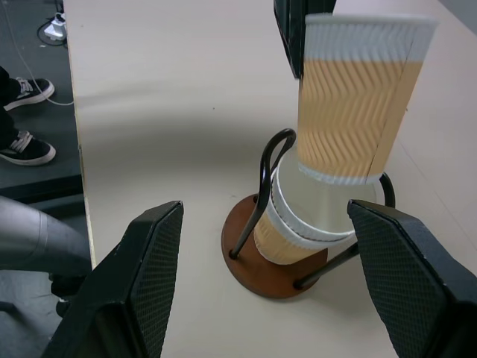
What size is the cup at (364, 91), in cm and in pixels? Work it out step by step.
True span ≈ 8.3 cm
Edges: (357, 183), (371, 17)
Apparent span = √((371 − 357)² + (183 − 17)²) = 167 px
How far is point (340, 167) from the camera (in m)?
0.161
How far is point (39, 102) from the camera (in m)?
1.168
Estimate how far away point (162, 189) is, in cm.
30.2
